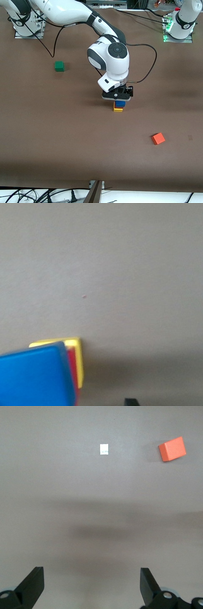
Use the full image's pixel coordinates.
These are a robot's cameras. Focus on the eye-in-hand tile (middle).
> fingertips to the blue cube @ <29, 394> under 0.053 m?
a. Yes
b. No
a.
